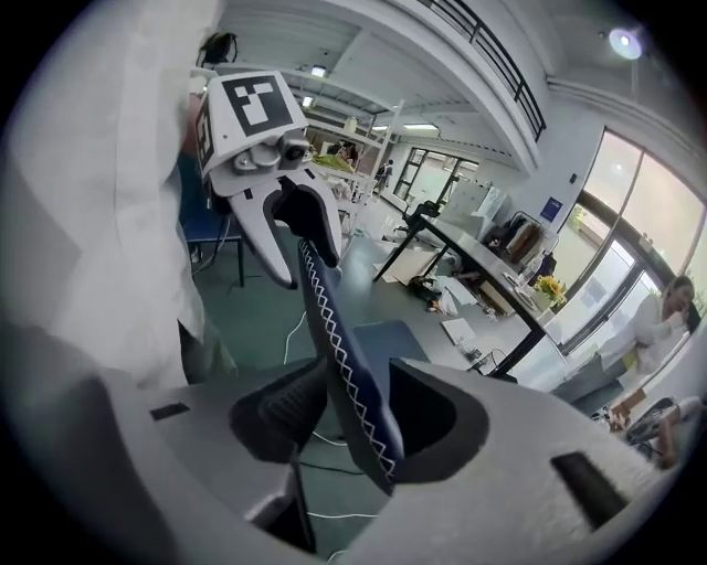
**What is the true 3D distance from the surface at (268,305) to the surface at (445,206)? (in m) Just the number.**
4.57

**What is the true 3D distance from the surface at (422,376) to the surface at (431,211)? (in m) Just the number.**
3.63

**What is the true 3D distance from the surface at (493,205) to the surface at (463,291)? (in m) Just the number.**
2.36

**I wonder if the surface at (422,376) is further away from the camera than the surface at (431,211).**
Nope.

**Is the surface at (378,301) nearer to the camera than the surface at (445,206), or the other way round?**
surface at (378,301)

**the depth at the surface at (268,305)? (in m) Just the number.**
1.04

